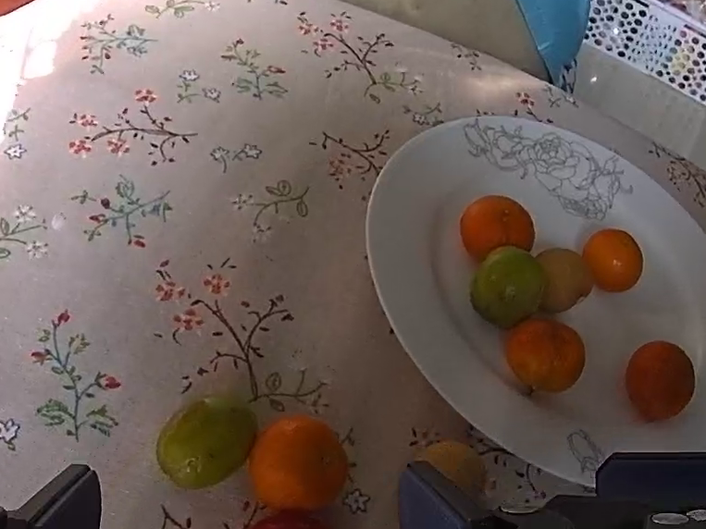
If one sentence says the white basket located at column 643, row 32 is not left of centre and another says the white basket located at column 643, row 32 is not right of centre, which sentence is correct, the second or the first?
the first
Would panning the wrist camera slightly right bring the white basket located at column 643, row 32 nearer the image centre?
yes
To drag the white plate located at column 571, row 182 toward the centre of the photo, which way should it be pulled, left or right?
left
